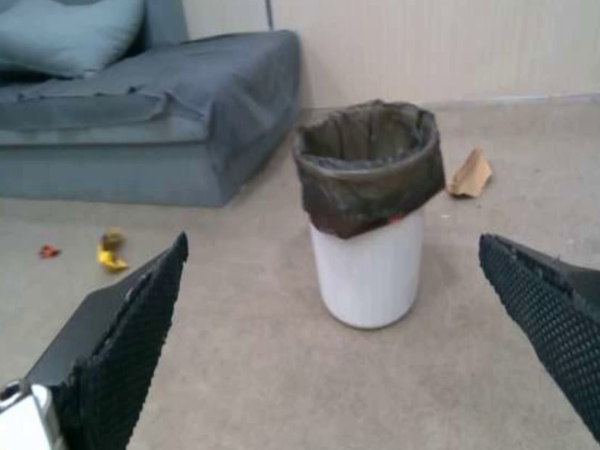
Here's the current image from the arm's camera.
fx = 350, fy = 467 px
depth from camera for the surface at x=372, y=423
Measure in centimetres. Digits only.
52.1

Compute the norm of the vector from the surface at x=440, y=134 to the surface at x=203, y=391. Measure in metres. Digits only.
1.067

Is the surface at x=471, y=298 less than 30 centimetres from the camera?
no

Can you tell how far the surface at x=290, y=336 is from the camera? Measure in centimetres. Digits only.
67.4

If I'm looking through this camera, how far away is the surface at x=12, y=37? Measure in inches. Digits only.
54.3

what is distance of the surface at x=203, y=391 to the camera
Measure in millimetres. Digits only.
603

